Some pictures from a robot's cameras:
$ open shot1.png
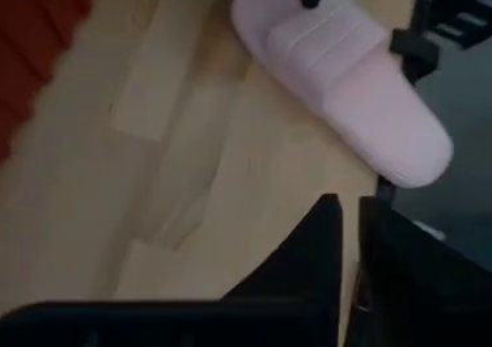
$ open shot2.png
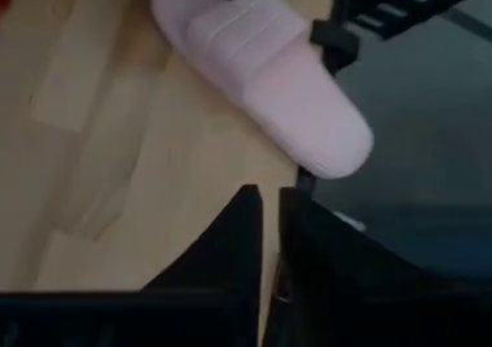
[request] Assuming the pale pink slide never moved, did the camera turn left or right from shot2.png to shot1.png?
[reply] left
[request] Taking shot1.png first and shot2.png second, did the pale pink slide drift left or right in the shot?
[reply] left
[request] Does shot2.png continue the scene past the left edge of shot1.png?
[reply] no
